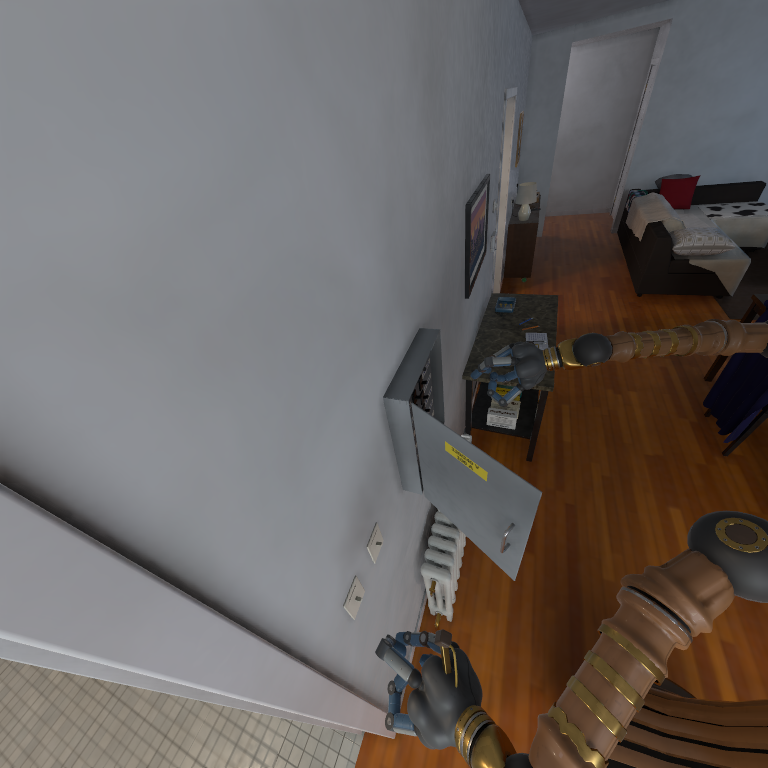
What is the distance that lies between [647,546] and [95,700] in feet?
10.31

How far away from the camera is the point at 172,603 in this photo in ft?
1.03

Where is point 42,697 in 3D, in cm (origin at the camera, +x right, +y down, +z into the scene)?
(-186.4, 171.1, 172.7)

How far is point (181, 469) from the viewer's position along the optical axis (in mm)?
322

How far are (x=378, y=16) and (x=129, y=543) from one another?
0.88 metres

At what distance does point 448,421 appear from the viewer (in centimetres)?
179.9

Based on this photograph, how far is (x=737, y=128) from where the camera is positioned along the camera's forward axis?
4155 mm

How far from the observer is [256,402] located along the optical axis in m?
0.41

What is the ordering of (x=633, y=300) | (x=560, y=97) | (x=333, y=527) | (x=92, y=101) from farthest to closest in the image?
(x=560, y=97) > (x=633, y=300) > (x=333, y=527) > (x=92, y=101)

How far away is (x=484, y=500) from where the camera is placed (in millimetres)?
739

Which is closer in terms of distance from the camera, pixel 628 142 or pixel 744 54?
pixel 744 54

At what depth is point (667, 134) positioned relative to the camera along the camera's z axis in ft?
14.46

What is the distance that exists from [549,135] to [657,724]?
6.43 metres

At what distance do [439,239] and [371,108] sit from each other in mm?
596

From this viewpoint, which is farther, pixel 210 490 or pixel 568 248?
pixel 568 248

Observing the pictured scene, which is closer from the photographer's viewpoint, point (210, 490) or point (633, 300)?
point (210, 490)

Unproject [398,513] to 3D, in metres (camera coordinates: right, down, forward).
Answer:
(0.050, 0.442, 1.080)

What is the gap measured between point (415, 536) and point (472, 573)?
765 mm

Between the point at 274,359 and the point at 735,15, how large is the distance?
673.9 centimetres

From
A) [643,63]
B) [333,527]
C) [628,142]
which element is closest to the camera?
[333,527]

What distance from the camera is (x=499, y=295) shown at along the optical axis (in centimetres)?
276.7

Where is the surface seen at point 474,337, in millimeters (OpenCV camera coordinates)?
(697, -358, 2437)

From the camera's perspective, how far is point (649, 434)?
236.4cm
